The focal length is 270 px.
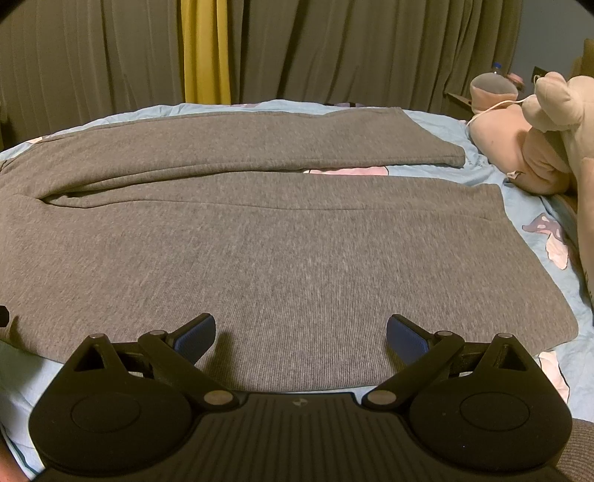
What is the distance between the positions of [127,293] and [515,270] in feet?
1.133

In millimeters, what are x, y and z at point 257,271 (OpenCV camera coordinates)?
(-31, 17, 204)

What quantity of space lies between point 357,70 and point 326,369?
4.194 ft

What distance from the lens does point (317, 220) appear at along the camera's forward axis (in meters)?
0.250

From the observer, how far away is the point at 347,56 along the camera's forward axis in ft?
3.292

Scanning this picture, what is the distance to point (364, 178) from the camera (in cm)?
30.9

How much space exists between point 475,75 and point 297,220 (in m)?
1.441

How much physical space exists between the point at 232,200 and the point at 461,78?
1395mm

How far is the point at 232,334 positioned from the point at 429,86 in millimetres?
1403

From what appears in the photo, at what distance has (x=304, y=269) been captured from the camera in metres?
0.209

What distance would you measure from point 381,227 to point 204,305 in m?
0.168

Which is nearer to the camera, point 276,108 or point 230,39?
point 276,108

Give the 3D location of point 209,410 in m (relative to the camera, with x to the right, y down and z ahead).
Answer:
(-0.020, 0.036, 0.052)

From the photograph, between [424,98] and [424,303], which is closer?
[424,303]

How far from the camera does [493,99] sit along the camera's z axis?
0.398 metres

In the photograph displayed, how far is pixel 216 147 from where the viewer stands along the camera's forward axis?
32.9 centimetres

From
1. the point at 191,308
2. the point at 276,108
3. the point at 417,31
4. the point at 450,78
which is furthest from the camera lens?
the point at 450,78

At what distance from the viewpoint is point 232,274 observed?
20.0cm

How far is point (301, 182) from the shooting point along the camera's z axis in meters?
0.295

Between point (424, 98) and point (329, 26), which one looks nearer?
point (329, 26)

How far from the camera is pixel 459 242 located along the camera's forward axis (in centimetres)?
24.0

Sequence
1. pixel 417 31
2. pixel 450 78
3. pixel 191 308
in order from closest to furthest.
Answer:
pixel 191 308 < pixel 417 31 < pixel 450 78

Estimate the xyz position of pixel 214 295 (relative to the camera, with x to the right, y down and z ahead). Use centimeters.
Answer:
(-5.9, 3.3, 18.5)
